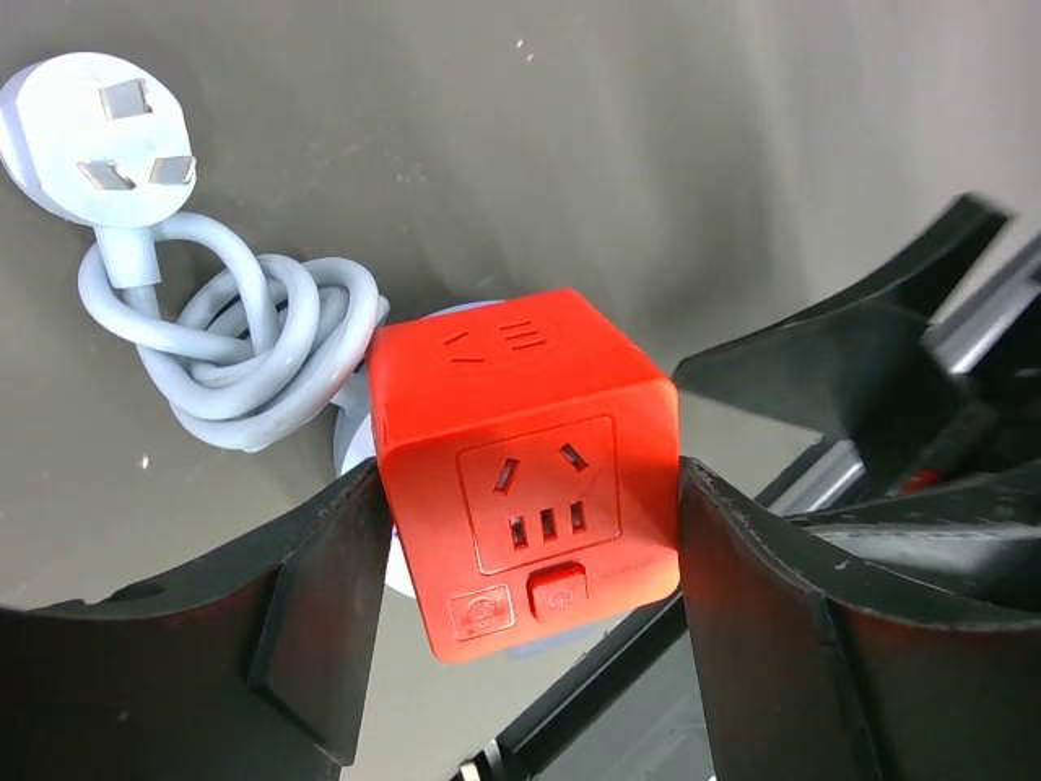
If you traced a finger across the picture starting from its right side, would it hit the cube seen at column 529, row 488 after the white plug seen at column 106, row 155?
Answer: no
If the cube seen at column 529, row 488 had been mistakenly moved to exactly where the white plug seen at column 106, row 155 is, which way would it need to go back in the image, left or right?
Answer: right
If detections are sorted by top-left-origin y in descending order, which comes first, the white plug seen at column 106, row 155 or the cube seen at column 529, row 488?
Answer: the cube
